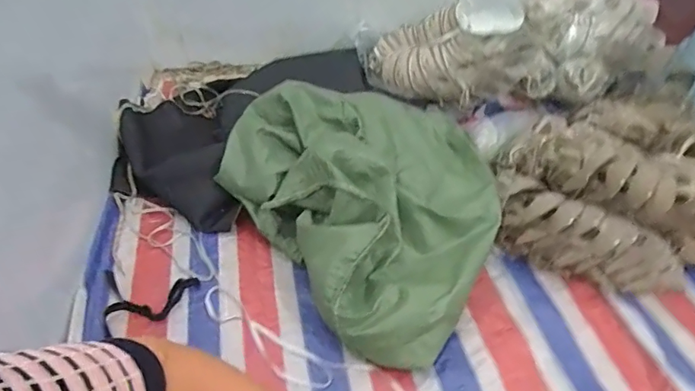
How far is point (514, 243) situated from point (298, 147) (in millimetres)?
545

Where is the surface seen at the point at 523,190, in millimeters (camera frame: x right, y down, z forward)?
(381, -10, 1056)

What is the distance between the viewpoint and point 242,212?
1.12m

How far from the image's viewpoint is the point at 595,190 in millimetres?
993

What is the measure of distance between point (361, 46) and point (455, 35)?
317mm

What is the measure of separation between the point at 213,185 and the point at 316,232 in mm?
322

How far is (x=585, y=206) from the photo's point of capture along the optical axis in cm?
100.2

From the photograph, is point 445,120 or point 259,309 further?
point 445,120

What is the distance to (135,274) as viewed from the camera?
1.01 metres

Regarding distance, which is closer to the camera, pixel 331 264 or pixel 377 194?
pixel 331 264

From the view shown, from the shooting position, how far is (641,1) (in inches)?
54.55

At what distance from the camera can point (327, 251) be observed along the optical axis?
93.7 centimetres

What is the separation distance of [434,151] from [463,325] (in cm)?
48.0

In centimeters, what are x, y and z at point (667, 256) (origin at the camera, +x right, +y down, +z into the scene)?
(69.3, 13.2, 105.8)

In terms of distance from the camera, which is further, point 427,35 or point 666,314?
point 427,35

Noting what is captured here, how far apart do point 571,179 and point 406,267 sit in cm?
38.9

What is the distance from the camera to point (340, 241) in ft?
3.02

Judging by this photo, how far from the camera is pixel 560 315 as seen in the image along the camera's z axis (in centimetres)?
101.5

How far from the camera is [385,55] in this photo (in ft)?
4.72

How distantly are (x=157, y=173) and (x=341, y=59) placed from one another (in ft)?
2.29

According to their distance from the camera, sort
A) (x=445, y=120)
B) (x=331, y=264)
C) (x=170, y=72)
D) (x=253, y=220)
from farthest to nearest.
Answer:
(x=170, y=72)
(x=445, y=120)
(x=253, y=220)
(x=331, y=264)

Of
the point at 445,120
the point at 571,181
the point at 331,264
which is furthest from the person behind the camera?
the point at 445,120

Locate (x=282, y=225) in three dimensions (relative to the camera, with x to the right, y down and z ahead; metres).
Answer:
(-0.148, 0.067, 1.094)
